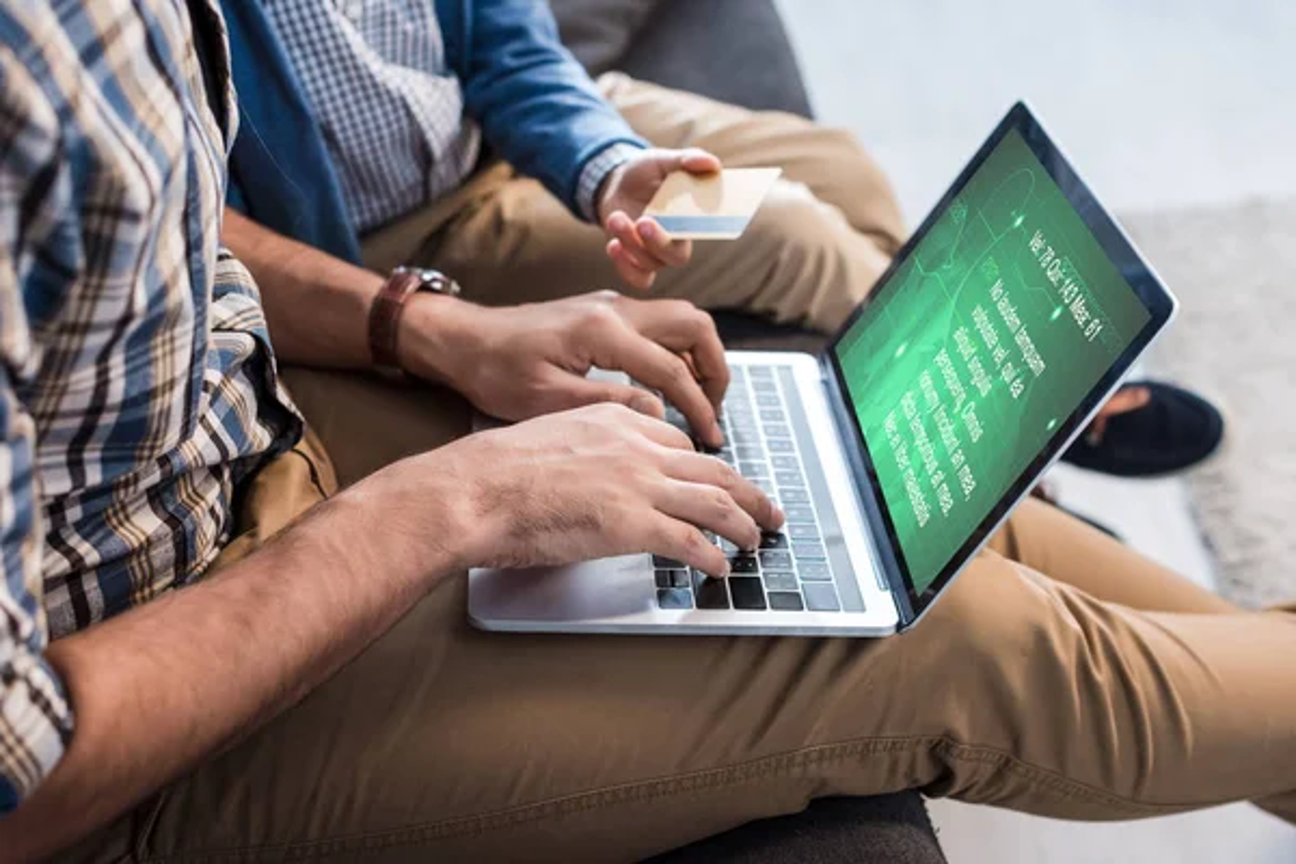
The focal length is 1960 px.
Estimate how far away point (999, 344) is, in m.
1.094
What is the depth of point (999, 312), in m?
1.105
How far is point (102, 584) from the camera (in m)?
0.987
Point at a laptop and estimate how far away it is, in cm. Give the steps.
Position in the image: (897, 422)
Edges: (489, 629), (1117, 227)
Apparent size = sqrt((1117 - 489)**2 + (629 - 227)**2) = 746 px
Real size ~ 41.9 cm
Depth = focal length * real size / apparent size = 1960 * 41.9 / 746 = 110.1 cm
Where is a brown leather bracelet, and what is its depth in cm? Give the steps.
Position in the image: (396, 307)
Edges: (370, 353), (426, 268)
Apparent size = sqrt((426 - 370)**2 + (353 - 268)**2) = 102 px
Real size ~ 6.4 cm
Depth = focal length * real size / apparent size = 1960 * 6.4 / 102 = 123.0 cm
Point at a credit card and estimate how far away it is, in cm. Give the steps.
Position in the image: (711, 201)
Edges: (644, 214), (780, 173)
Apparent size = sqrt((780 - 644)**2 + (214 - 173)**2) = 142 px
Real size ~ 8.8 cm
Depth = focal length * real size / apparent size = 1960 * 8.8 / 142 = 121.5 cm
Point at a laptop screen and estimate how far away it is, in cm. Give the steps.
Position in the image: (981, 353)
Edges: (912, 590), (1046, 171)
Apparent size = sqrt((1046 - 912)**2 + (590 - 171)**2) = 440 px
Real size ~ 24.8 cm
Depth = focal length * real size / apparent size = 1960 * 24.8 / 440 = 110.5 cm
